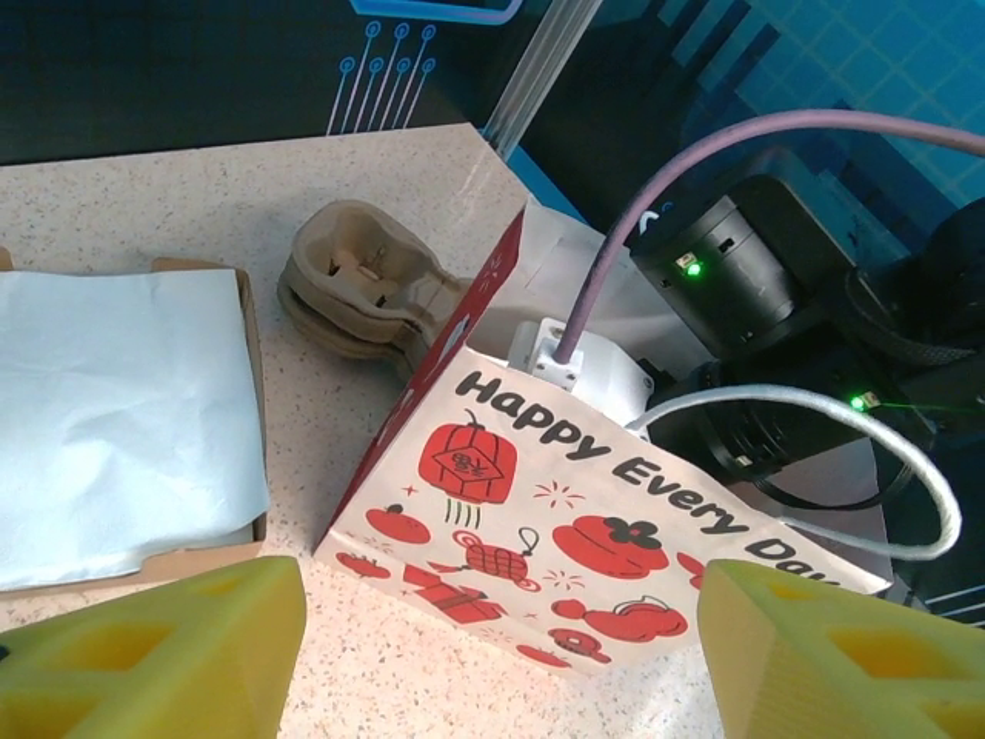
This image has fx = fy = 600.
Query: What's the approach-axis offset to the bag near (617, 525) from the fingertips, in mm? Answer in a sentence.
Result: Ignoring sideways offset, the bag near (617, 525) is ahead of the fingertips along the gripper's axis by 145 millimeters.
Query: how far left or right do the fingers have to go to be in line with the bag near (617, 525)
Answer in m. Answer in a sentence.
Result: To line the gripper up with the bag near (617, 525), it needs to move 0.054 meters to the right.
